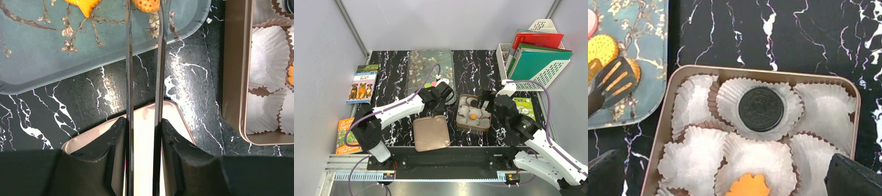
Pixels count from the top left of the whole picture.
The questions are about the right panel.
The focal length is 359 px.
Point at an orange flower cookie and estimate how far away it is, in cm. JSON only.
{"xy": [746, 193], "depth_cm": 34.2}
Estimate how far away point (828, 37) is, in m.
0.389
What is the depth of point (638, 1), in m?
0.467
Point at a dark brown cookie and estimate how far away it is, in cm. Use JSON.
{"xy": [760, 109], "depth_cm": 36.9}
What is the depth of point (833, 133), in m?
0.337
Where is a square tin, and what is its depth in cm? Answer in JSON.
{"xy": [654, 184], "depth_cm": 35.7}
